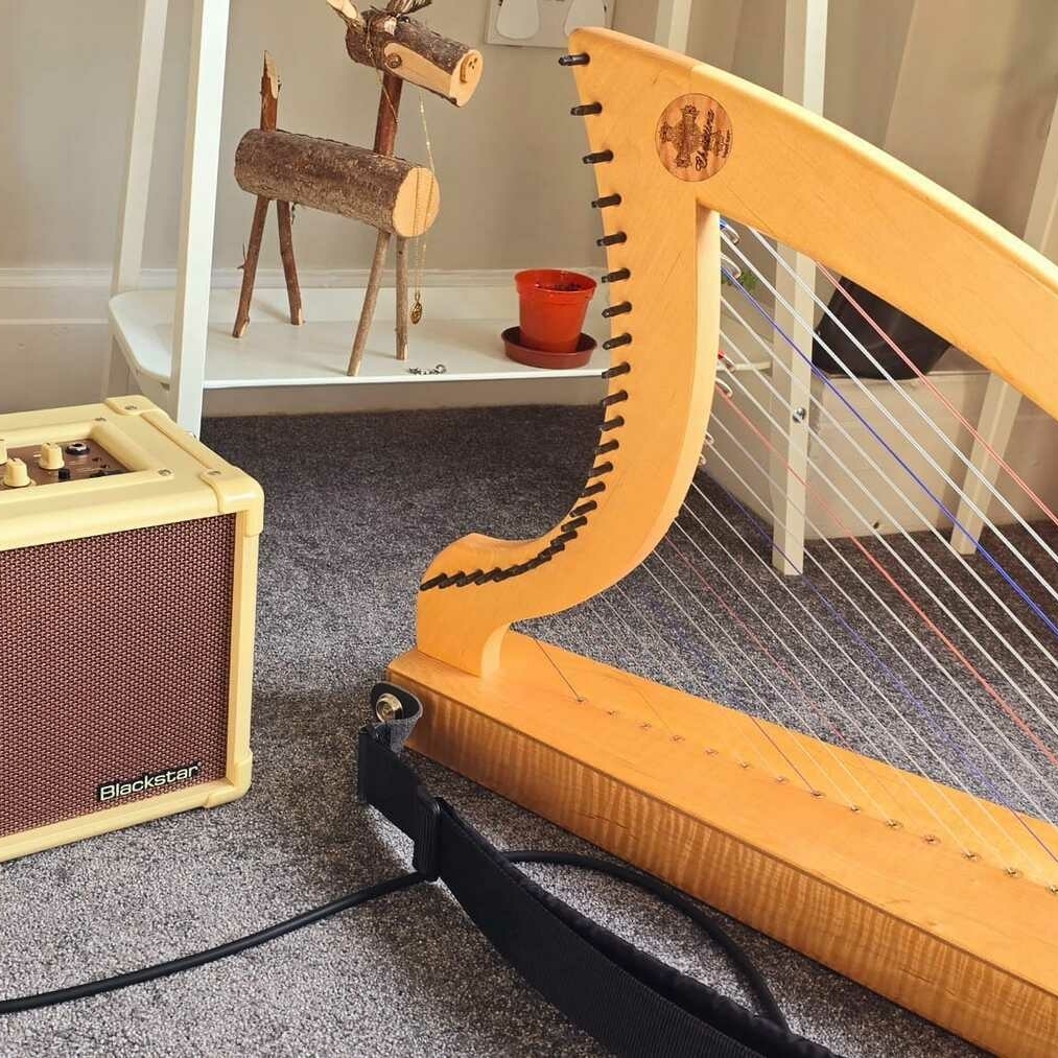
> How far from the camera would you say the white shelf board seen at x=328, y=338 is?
Around 1.64 metres.
